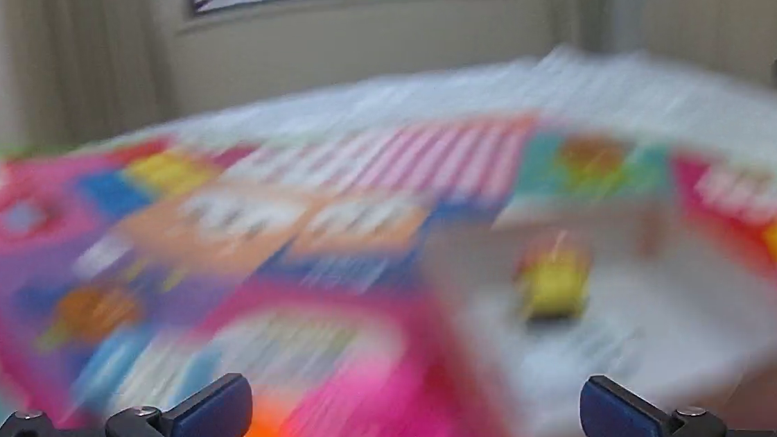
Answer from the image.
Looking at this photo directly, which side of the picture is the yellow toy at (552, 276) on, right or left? right
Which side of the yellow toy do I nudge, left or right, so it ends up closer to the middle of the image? right
